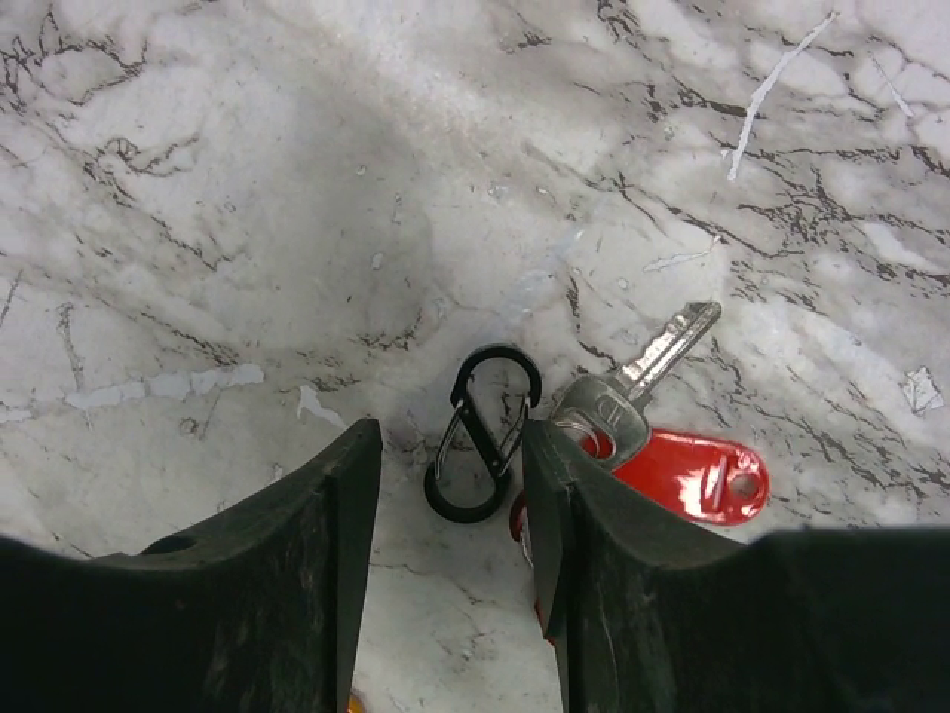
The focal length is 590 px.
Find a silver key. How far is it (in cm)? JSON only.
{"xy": [601, 407], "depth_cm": 15.1}
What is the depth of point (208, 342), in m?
0.165
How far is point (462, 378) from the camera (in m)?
0.158
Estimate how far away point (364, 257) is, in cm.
15.6
